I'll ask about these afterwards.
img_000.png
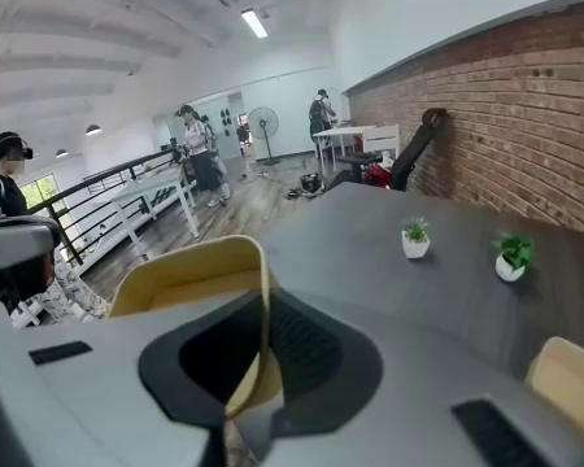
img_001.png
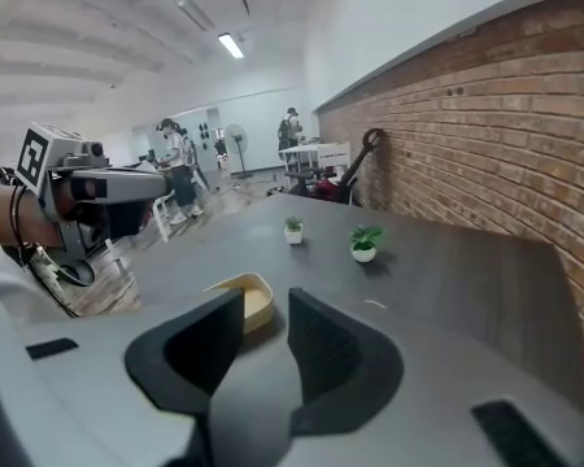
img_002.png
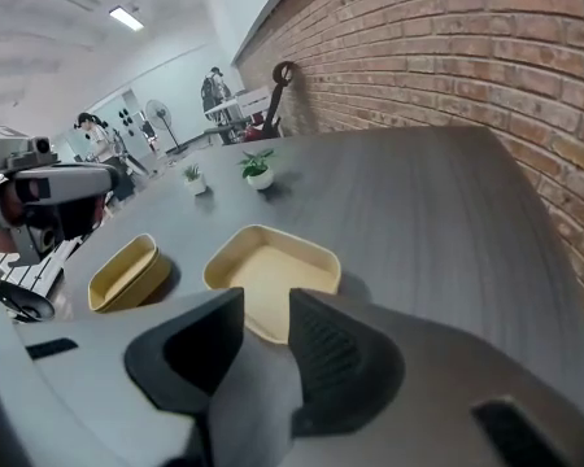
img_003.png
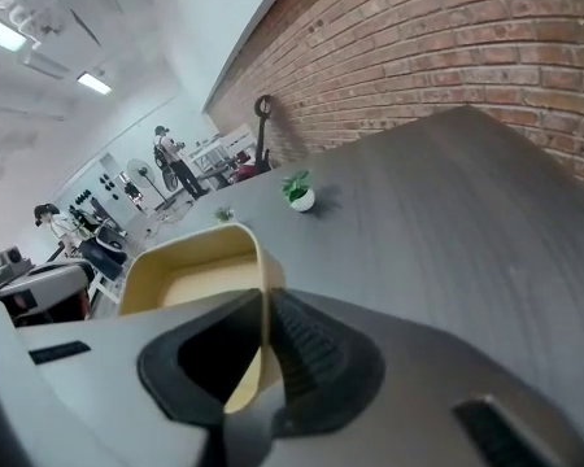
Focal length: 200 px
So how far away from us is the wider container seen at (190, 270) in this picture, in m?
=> It's 0.17 m away.
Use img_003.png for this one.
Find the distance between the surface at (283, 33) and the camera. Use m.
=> The surface at (283, 33) sits about 0.71 m away.
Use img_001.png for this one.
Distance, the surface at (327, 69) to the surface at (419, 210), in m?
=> Roughly 2.19 m.
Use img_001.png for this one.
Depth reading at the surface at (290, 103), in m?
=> Close to 4.26 m.
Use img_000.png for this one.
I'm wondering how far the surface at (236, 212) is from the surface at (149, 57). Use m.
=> I get 5.15 m.
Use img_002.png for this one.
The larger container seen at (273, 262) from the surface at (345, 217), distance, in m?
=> Looks like 0.14 m.
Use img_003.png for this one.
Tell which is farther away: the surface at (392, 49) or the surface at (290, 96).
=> the surface at (290, 96)
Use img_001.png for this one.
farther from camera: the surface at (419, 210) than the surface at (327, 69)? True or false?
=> False
